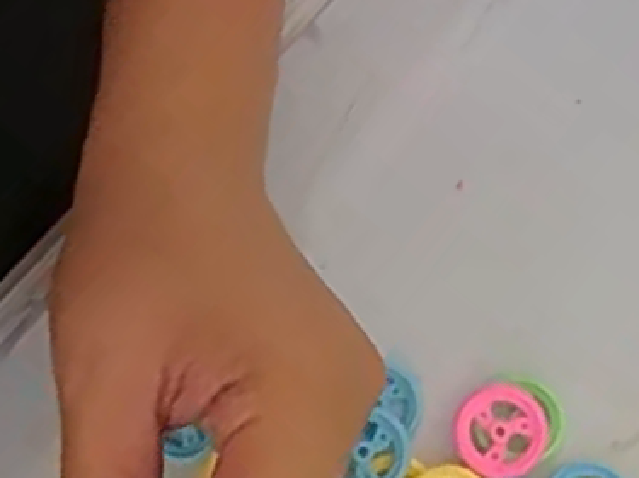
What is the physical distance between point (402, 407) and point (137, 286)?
13.4cm

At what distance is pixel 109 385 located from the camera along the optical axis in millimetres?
237

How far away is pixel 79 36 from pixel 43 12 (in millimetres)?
20

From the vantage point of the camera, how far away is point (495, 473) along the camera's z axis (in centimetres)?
33.2

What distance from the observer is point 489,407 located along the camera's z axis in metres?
0.337

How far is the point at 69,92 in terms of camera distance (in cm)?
53.7

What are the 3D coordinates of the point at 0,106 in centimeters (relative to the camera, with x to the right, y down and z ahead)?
(-15.9, -6.7, 53.3)

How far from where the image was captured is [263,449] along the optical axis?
226mm

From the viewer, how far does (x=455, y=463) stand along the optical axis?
33.4 cm

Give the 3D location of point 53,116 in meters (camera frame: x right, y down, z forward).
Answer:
(-0.134, -0.063, 0.537)

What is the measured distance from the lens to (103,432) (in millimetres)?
237

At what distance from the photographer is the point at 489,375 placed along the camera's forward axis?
34.8 centimetres

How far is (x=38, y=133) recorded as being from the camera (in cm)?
53.7

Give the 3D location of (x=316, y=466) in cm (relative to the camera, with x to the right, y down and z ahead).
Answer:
(0.0, 5.0, 23.1)
